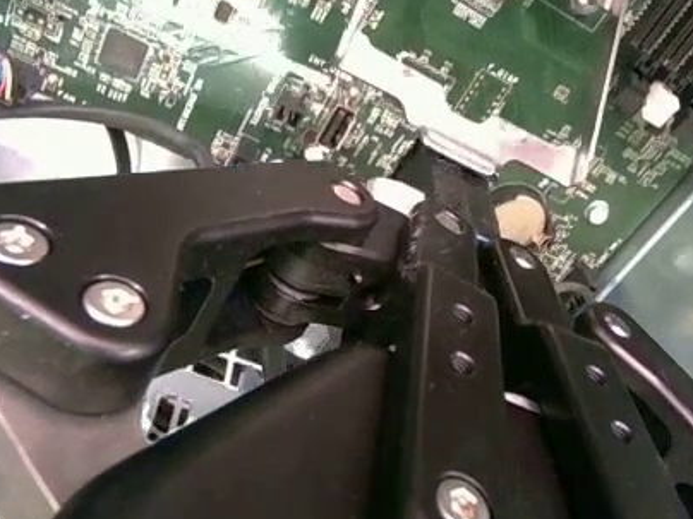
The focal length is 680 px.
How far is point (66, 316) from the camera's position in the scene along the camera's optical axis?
67 mm

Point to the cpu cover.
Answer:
(455, 125)

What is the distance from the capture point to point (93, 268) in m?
0.075

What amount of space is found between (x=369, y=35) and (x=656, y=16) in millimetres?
76

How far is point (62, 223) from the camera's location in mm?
78

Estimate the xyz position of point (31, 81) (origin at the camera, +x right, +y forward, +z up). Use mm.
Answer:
(-86, 189, 49)

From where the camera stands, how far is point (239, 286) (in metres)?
0.112

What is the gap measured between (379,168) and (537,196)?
0.049 meters

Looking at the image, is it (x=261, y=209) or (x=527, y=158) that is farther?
(x=527, y=158)

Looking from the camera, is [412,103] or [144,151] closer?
[412,103]

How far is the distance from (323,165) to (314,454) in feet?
0.209

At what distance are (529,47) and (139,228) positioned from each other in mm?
133

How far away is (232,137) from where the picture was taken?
0.199 metres

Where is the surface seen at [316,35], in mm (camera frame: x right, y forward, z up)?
(-8, 180, 60)

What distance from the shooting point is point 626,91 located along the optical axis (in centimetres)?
16.8

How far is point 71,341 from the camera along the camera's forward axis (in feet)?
0.217

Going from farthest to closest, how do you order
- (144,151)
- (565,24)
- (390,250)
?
1. (144,151)
2. (565,24)
3. (390,250)

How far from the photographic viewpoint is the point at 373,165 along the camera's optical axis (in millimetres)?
203
